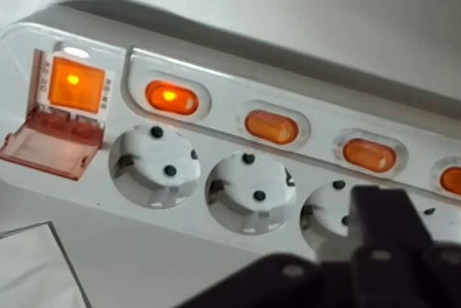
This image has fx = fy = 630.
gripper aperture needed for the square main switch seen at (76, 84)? ~2 centimetres.
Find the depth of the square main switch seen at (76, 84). ~26 centimetres.
